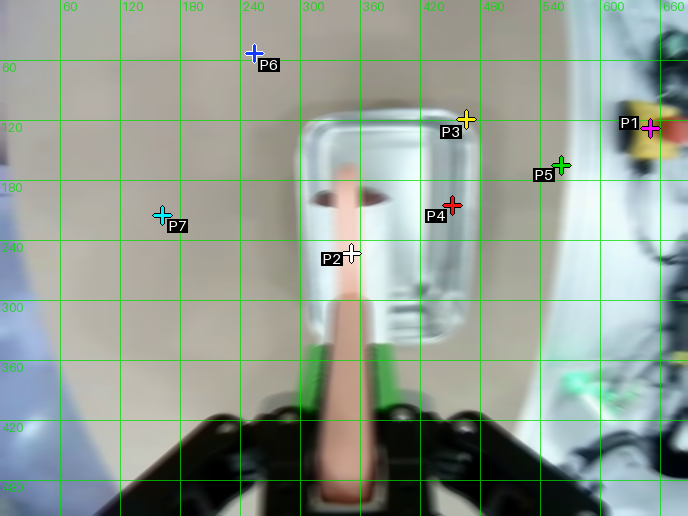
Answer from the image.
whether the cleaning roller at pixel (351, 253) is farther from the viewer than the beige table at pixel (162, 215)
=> nope
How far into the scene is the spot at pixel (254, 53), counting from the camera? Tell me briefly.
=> 290 millimeters or so.
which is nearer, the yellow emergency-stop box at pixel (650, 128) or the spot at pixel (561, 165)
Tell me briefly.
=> Going with the spot at pixel (561, 165).
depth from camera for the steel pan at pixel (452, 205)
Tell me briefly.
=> 314 millimeters from the camera.
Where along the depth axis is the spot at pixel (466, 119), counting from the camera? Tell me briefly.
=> Depth: 309 millimeters.
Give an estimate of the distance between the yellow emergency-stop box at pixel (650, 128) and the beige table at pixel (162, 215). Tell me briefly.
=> Roughly 599 millimeters.
